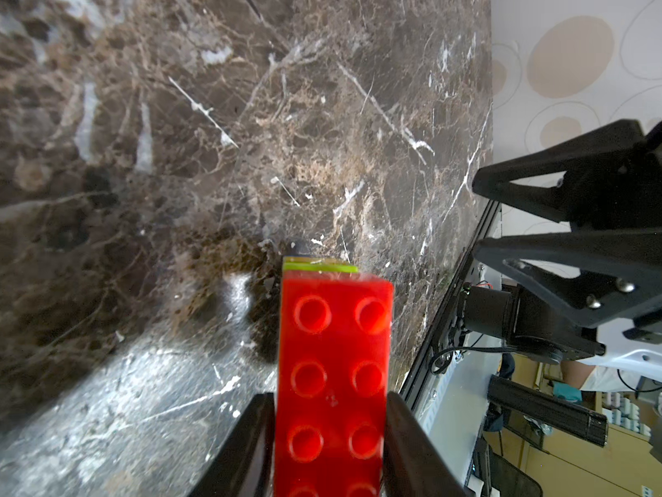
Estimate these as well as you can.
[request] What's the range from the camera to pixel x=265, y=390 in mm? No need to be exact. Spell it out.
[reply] One hundred sixty-one millimetres.
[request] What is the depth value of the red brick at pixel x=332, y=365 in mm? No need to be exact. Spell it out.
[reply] Seventy-six millimetres.
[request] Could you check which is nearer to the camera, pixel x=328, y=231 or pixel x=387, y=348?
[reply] Pixel x=387, y=348.
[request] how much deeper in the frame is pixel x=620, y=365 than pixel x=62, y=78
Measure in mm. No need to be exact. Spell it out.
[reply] Two hundred thirty millimetres.
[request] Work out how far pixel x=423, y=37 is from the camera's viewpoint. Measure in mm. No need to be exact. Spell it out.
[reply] Two hundred sixty-six millimetres.
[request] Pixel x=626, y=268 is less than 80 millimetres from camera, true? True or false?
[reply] False.
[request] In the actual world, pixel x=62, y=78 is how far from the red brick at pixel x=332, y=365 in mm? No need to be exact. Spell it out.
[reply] One hundred sixteen millimetres.
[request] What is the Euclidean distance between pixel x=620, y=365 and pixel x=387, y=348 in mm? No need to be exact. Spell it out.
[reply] Three hundred ninety-eight millimetres.
